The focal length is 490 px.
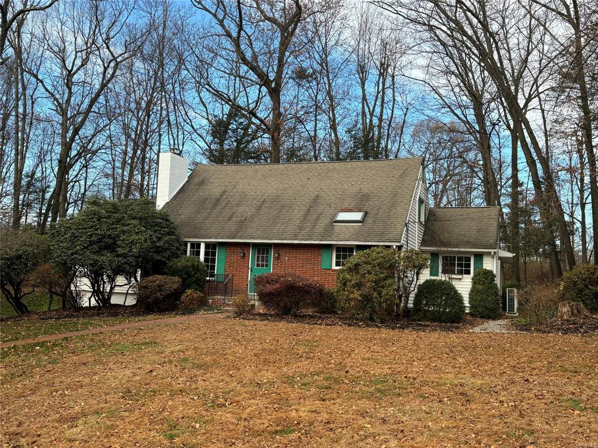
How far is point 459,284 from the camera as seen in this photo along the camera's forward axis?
1761cm

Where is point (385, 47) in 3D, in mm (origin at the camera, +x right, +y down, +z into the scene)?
(5337, -10873, 30219)

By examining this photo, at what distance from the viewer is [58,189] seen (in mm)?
25703

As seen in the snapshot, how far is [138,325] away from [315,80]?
22040 mm

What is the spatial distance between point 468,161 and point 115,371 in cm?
2539

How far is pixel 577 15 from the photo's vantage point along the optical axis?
12.1 meters

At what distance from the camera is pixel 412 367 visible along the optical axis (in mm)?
7758

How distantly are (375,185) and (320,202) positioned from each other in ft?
7.37

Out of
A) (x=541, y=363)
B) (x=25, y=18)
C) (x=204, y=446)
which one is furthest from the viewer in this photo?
(x=25, y=18)

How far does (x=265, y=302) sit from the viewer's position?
14.0 metres

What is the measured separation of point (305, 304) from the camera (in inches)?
562

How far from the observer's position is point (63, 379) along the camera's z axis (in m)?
7.49

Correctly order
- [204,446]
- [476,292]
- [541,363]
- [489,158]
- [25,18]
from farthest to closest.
[489,158], [25,18], [476,292], [541,363], [204,446]

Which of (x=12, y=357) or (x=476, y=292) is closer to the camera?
(x=12, y=357)

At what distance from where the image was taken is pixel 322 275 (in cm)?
1684

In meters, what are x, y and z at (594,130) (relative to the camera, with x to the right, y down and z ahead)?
(7.48, -2.36, 12.42)

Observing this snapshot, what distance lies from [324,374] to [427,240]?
12.4 metres

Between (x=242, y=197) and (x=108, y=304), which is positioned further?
(x=242, y=197)

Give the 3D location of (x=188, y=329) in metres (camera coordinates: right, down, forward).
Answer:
(-2.59, 2.48, 11.49)

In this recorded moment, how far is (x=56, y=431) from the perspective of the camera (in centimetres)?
554

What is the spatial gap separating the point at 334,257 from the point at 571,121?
319 inches

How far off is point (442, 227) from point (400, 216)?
3328 millimetres

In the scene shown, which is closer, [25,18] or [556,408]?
[556,408]
